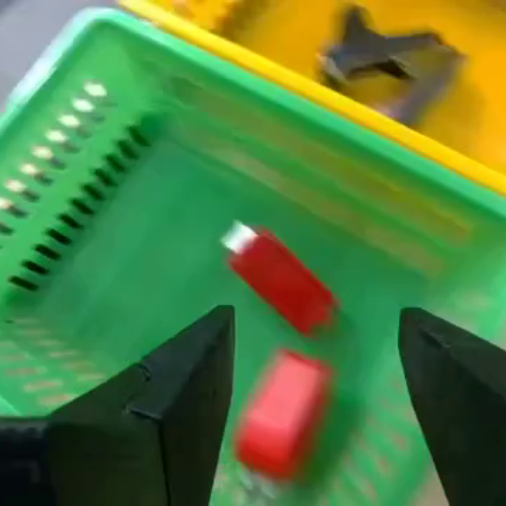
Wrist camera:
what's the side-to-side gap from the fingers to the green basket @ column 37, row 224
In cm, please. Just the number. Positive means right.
-9.6
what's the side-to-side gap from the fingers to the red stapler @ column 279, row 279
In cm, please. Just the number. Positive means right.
-1.0
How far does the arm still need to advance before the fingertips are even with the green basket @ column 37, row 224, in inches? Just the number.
2.3
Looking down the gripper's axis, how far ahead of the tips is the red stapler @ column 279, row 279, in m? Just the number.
0.041
